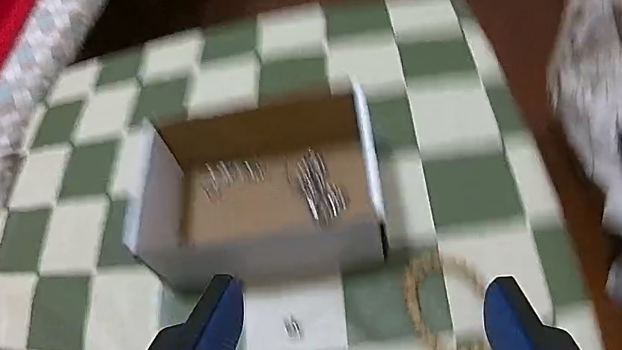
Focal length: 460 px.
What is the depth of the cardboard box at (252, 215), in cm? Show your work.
Actual size ≈ 13.6 cm
Endpoints: (235, 111), (264, 280)
Size in pixels = √((264 - 235)² + (280 - 111)²) = 171 px
Distance = focal length · actual size / size in pixels = 460 · 13.6 / 171 = 36.6 cm
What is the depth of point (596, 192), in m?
0.727
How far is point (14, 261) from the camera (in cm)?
36.4
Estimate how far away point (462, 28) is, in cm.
48.8
